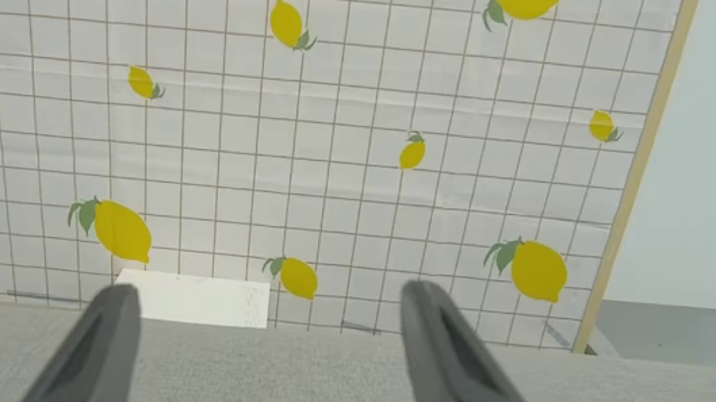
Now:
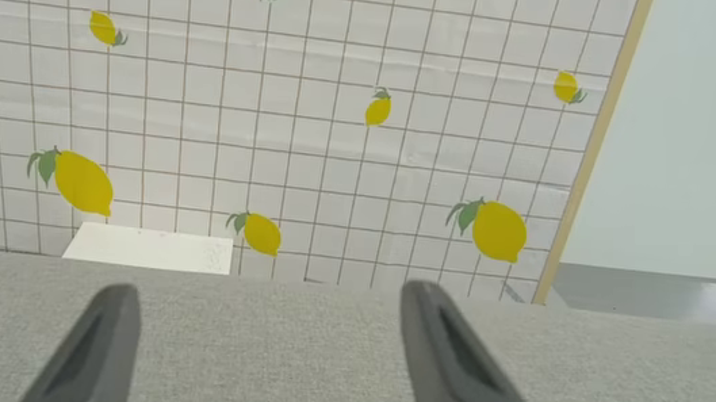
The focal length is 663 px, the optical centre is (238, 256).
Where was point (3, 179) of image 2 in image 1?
[45, 229]
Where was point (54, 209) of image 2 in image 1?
[94, 257]
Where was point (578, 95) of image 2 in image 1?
[615, 133]
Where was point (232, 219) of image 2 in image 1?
[268, 264]
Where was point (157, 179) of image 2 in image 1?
[195, 226]
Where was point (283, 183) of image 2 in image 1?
[319, 227]
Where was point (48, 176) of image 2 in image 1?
[88, 225]
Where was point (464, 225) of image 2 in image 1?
[503, 265]
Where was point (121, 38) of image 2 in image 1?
[158, 91]
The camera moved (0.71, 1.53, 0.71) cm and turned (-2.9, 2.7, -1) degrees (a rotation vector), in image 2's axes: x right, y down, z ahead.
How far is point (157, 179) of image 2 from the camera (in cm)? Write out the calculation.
Same point in image 1: (195, 226)
Lens distortion: small
Corrected for the turn = (195, 226) rotated by (2.9, -2.7, 1) degrees = (164, 191)
Parallax in y = 191 − 179 = 12 px
Pixels from centre = 191 − 256 = -65 px
Depth = (focal length × move down − pixels from centre × move ahead) / parallax = (663 × 1.53 − (-65) × 0.71) / 12 = (1014.39 − (-46.15)) / 12 = 1060.54 / 12 = 88.4 cm
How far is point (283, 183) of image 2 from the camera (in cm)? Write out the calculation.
Same point in image 1: (319, 227)
Lens distortion: small
Corrected for the turn = (319, 227) rotated by (2.9, -2.7, 1) degrees = (288, 195)
Parallax in y = 195 − 183 = 12 px
Pixels from centre = 195 − 256 = -61 px
Depth = (focal length × move down − pixels from centre × move ahead) / parallax = (663 × 1.53 − (-61) × 0.71) / 12 = (1014.39 − (-43.31)) / 12 = 1057.7 / 12 = 88.1 cm
